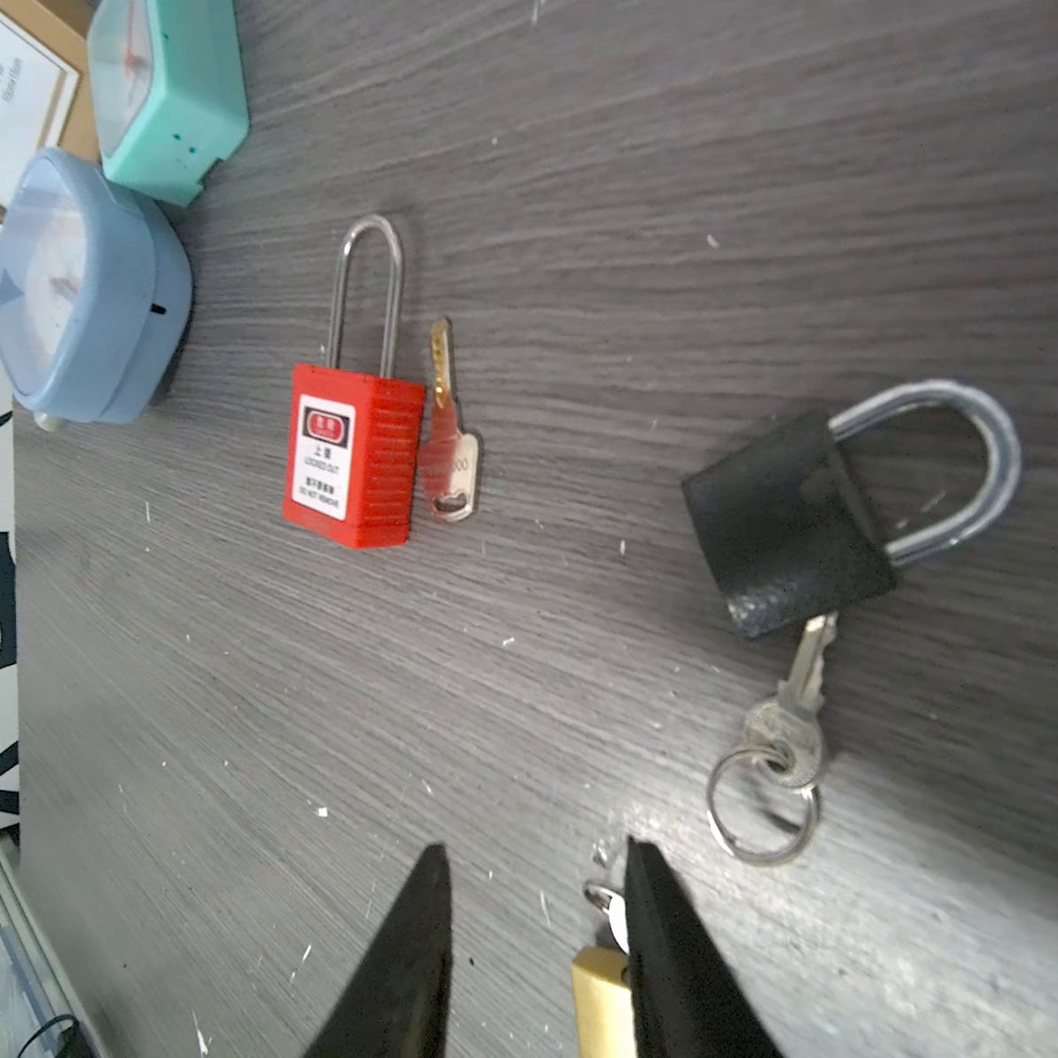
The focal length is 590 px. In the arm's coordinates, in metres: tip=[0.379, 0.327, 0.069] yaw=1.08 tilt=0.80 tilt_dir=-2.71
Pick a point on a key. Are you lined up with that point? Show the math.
Key: at (452, 450)
Spot straight below the gripper: (674, 772)
Offset right in the picture ≈ -0.064 m
Offset up in the picture ≈ 0.071 m
Picture right, in the arm's axes = (cos(yaw), sin(yaw)) = (cos(1.08), sin(1.08)) = (0.471, 0.882)
Picture up, in the arm's axes = (-sin(yaw), cos(yaw)) = (-0.882, 0.471)
Move = offset right · picture right + offset up · picture up = -0.064 · (0.471, 0.882) + 0.071 · (-0.882, 0.471) = (-0.093, -0.023) m
Target = tip + move = (0.379, 0.327) + (-0.093, -0.023) = (0.286, 0.304) m
Distance to move = √((-0.093)² + (-0.023)²) = 0.096 m
Lined up (within 0.02 m)? 0.096 ≥ 0.02, so no
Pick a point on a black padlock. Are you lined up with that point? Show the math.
Black padlock: at (800, 556)
Spot straight below the gripper: (674, 772)
Offset right in the picture ≈ 0.030 m
Offset up in the picture ≈ 0.046 m
Picture right, in the arm's axes = (cos(yaw), sin(yaw)) = (cos(1.08), sin(1.08)) = (0.471, 0.882)
Picture up, in the arm's axes = (-sin(yaw), cos(yaw)) = (-0.882, 0.471)
Move = offset right · picture right + offset up · picture up = 0.030 · (0.471, 0.882) + 0.046 · (-0.882, 0.471) = (-0.026, 0.048) m
Target = tip + move = (0.379, 0.327) + (-0.026, 0.048) = (0.353, 0.375) m
Distance to move = √((-0.026)² + 0.048²) = 0.055 m
Lined up (within 0.02 m)? 0.055 ≥ 0.02, so no
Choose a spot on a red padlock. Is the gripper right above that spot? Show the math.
Red padlock: at (353, 413)
Spot straight below the gripper: (674, 772)
Offset right in the picture ≈ -0.084 m
Offset up in the picture ≈ 0.080 m
Picture right, in the arm's axes = (cos(yaw), sin(yaw)) = (cos(1.08), sin(1.08)) = (0.471, 0.882)
Picture up, in the arm's axes = (-sin(yaw), cos(yaw)) = (-0.882, 0.471)
Move = offset right · picture right + offset up · picture up = -0.084 · (0.471, 0.882) + 0.080 · (-0.882, 0.471) = (-0.110, -0.036) m
Target = tip + move = (0.379, 0.327) + (-0.110, -0.036) = (0.269, 0.291) m
Distance to move = √((-0.110)² + (-0.036)²) = 0.116 m
Lined up (within 0.02 m)? 0.116 ≥ 0.02, so no
